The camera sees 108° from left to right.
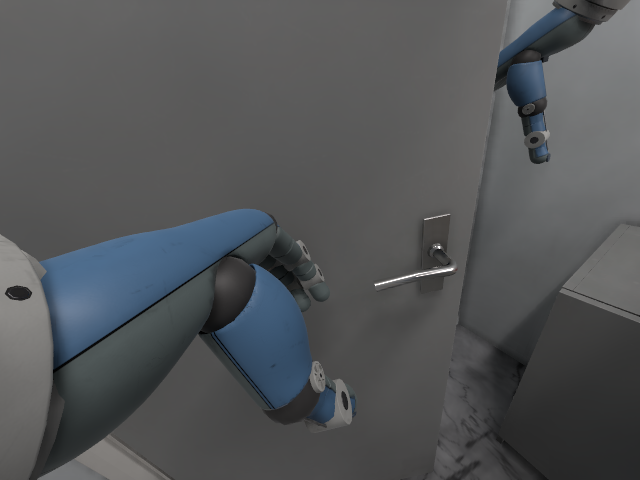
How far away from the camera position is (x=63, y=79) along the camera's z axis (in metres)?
0.227

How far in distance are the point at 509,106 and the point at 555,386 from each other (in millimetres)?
869

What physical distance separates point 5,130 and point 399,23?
1.385 ft

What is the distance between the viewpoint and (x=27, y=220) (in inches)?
11.20

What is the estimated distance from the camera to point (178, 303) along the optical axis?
3.19 inches

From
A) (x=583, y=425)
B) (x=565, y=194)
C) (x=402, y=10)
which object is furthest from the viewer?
(x=565, y=194)

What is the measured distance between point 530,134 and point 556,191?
1.817 ft

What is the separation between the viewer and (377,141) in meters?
0.288

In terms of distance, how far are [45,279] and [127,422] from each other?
679 millimetres

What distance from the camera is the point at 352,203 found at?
0.323 m

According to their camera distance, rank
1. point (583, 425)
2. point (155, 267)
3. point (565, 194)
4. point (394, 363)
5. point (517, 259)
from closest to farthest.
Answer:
point (155, 267)
point (394, 363)
point (583, 425)
point (565, 194)
point (517, 259)

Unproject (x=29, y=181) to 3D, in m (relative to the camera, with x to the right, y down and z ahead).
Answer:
(-0.333, -0.067, 0.265)

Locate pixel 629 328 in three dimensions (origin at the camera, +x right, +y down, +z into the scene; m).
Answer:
(0.600, 0.172, 0.449)

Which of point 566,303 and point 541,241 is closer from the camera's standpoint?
point 566,303

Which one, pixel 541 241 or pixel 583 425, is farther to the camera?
pixel 541 241

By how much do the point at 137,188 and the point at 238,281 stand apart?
0.266m

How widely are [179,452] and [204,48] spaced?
848mm

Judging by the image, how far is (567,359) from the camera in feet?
1.849

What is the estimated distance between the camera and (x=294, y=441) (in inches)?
24.80

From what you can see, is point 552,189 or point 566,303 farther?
point 552,189

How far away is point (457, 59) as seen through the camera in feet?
0.843

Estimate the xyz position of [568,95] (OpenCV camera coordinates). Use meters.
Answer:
(0.726, -0.422, 0.675)

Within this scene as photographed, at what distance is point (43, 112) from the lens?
0.237m
